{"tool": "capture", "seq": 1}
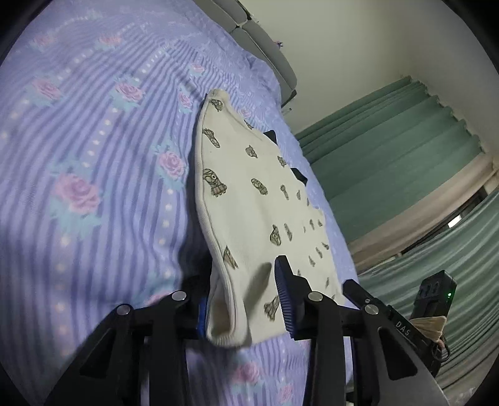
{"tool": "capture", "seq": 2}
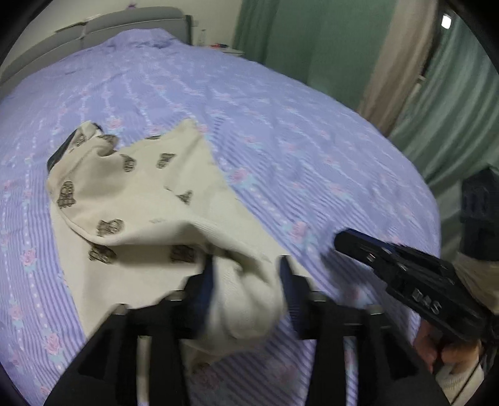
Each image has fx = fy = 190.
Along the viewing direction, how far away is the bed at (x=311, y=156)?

243 mm.

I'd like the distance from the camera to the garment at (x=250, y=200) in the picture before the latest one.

146 mm.

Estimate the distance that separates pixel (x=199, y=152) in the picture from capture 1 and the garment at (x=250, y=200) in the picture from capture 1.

53 mm.

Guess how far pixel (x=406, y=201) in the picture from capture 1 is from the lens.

1194 mm.

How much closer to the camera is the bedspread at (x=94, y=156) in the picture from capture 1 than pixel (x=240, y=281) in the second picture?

43 mm.

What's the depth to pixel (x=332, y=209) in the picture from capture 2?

197 mm.

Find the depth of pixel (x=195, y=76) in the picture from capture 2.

326 mm.

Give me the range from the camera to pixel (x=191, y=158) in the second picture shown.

174 mm.

